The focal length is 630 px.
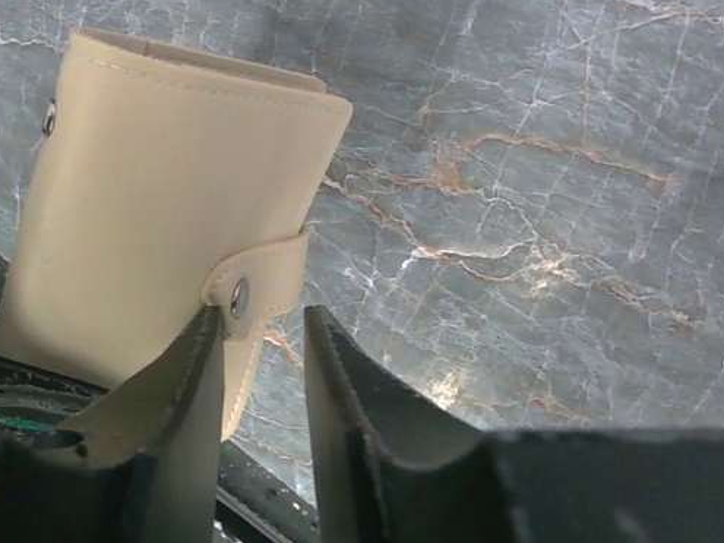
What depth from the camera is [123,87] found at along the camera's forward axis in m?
0.100

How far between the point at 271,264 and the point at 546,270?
0.113 metres

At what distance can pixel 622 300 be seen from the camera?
0.222m

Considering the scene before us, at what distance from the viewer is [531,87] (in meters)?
0.211

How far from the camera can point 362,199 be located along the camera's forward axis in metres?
0.227

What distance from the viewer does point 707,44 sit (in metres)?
0.202

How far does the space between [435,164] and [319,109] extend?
3.65 inches

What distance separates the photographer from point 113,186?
10.8 centimetres

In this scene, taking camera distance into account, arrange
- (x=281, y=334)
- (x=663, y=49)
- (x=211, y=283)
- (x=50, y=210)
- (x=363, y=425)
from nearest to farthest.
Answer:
1. (x=363, y=425)
2. (x=50, y=210)
3. (x=211, y=283)
4. (x=663, y=49)
5. (x=281, y=334)

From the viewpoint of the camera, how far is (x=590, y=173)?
0.215m

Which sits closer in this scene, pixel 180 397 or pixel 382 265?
pixel 180 397

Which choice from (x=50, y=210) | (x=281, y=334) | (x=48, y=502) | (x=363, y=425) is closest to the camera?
(x=48, y=502)

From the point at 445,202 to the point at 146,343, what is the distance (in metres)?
0.125

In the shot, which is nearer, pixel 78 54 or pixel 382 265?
pixel 78 54

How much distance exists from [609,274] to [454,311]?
0.051 m

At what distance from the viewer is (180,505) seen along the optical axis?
0.227 feet

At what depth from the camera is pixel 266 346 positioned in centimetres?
24.5

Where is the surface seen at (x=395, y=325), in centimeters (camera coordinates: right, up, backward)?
(1.1, -2.0, -23.5)

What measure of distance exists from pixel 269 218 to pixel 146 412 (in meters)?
0.065

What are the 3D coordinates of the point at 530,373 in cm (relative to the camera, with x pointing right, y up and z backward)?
(5.7, -3.5, -23.2)

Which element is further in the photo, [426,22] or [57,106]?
[426,22]

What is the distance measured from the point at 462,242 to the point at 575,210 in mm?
37

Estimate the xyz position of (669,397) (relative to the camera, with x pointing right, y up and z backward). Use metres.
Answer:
(0.101, -0.042, -0.227)
